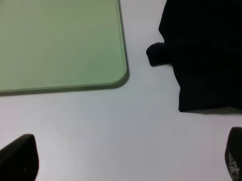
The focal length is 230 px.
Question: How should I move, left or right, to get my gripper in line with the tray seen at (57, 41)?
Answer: My answer: left.

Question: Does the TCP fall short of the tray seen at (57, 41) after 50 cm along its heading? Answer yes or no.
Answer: no

